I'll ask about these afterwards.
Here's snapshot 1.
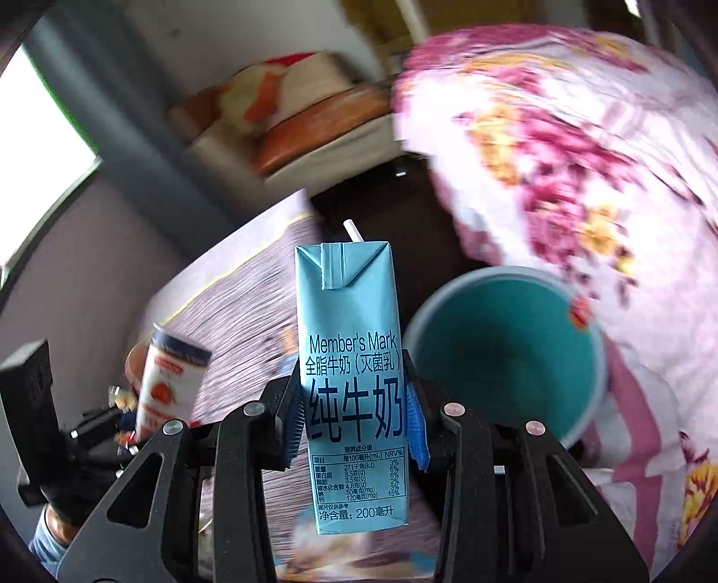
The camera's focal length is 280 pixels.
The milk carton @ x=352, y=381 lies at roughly 94 millimetres from the camera.
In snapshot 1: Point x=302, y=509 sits 190 millimetres from the camera.
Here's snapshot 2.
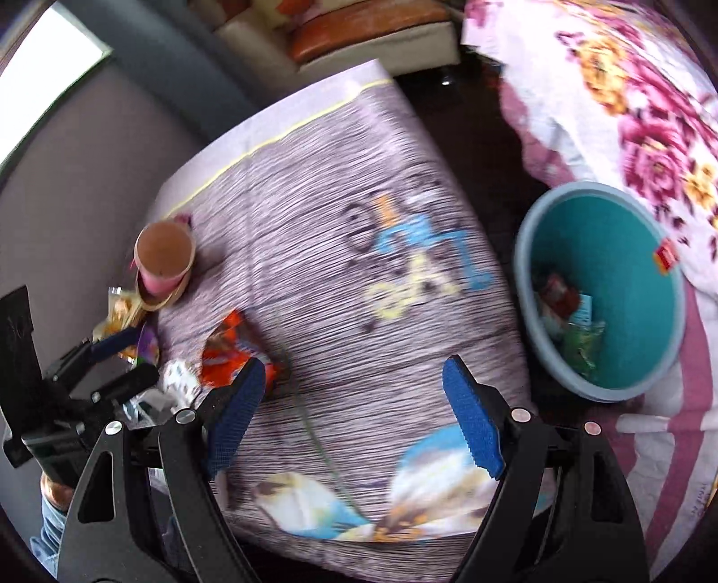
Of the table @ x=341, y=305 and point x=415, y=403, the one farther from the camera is the table @ x=341, y=305.
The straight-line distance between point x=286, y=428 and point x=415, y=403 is 106 millimetres.
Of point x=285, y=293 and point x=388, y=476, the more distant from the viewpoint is point x=285, y=293.
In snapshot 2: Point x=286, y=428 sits 199 millimetres from the camera.
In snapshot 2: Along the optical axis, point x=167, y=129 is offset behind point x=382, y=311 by 420 millimetres.
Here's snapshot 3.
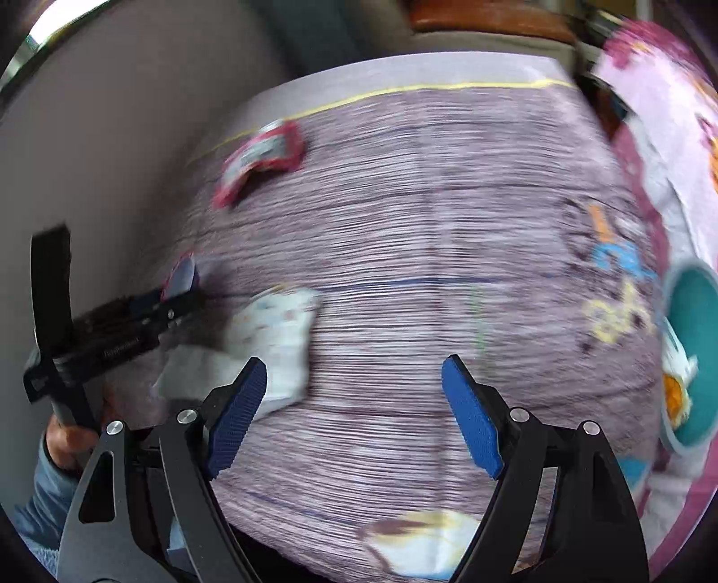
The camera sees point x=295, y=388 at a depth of 176 millimetres.
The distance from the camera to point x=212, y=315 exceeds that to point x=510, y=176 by 41 millimetres.
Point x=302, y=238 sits 221 millimetres from the camera.
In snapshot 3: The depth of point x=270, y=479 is 157 millimetres.
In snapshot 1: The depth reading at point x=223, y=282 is 444 millimetres.
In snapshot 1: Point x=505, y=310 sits 348 millimetres from the camera.
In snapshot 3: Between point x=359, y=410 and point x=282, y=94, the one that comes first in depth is point x=359, y=410.
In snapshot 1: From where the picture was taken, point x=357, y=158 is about 1084 millimetres away.
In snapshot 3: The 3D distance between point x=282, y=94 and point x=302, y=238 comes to 300 millimetres.
